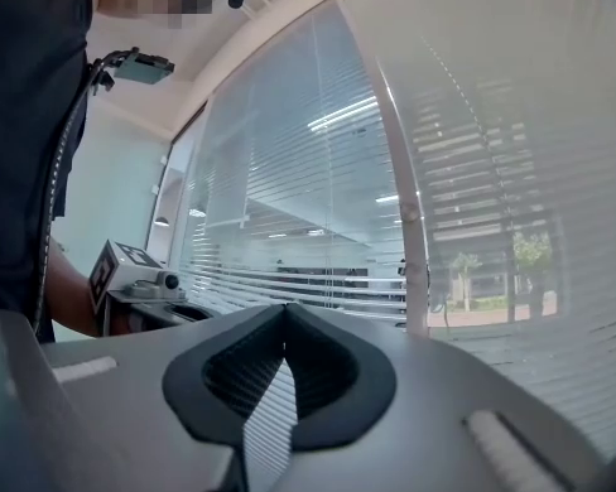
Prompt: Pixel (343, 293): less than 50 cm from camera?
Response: Yes.

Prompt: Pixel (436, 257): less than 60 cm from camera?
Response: Yes.

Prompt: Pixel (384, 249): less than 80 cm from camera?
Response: Yes.

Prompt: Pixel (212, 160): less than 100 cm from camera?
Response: Yes.

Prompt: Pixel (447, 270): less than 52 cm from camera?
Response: Yes.

